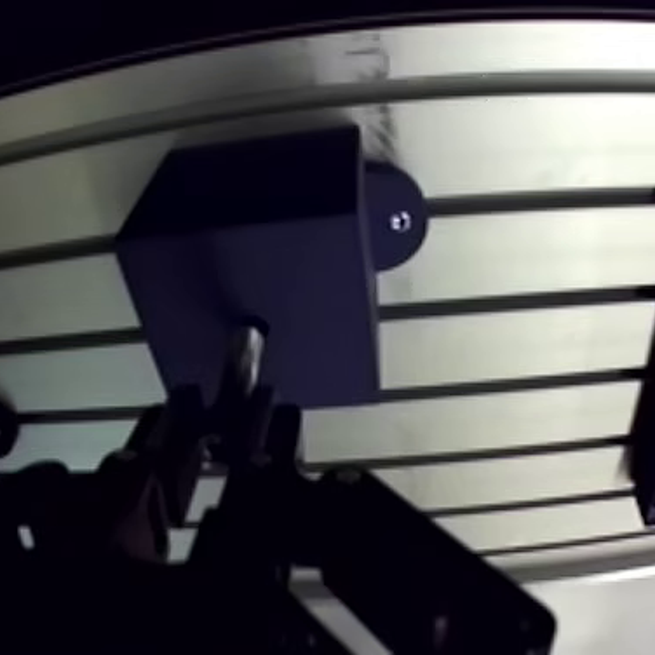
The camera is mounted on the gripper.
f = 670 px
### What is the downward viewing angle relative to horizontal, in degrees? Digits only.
52

